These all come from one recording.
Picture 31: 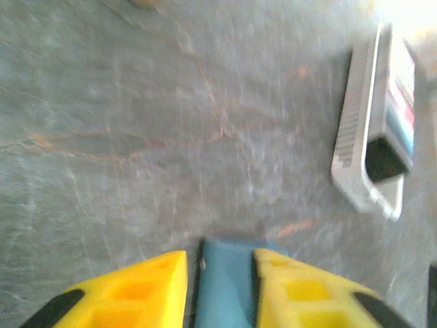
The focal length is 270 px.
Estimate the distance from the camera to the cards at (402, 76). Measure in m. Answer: 0.360 m
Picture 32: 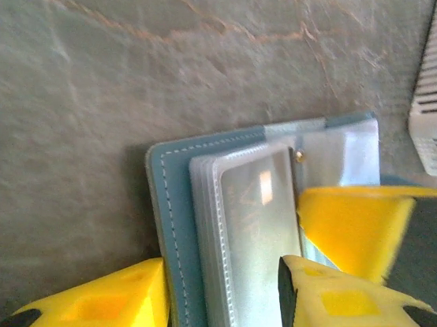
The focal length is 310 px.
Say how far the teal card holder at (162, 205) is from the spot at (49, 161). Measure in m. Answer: 0.030 m
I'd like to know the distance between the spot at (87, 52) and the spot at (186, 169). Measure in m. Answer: 0.041 m
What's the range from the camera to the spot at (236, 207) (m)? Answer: 0.099 m
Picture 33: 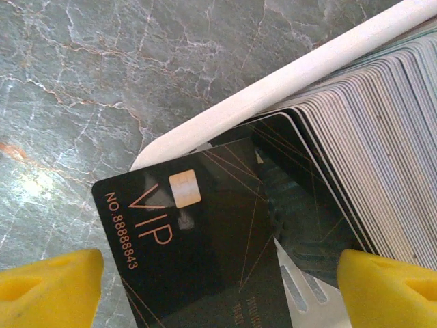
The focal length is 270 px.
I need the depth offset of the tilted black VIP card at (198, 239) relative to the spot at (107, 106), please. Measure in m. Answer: -0.035 m
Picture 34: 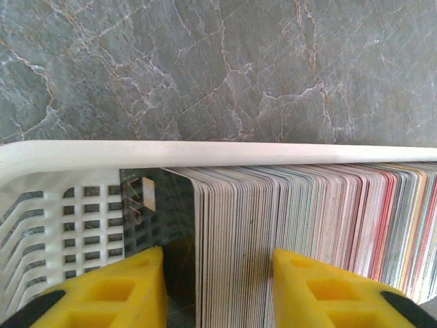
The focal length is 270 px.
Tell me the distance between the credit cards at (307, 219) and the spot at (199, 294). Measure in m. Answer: 0.045 m
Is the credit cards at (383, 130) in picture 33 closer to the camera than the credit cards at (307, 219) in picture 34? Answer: Yes
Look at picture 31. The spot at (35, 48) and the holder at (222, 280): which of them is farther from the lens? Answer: The holder at (222, 280)
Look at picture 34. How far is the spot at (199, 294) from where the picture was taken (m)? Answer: 0.078 m
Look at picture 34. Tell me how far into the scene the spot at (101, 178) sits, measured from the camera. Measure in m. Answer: 0.086 m
